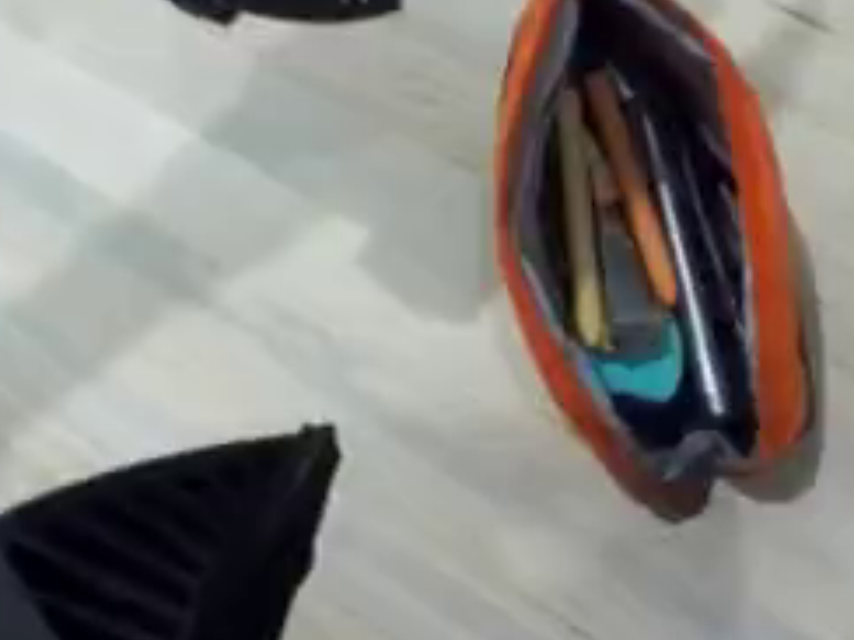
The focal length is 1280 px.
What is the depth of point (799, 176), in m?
0.531
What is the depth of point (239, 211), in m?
0.565
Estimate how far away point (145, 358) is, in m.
0.544
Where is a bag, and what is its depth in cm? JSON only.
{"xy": [642, 190], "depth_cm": 49.1}
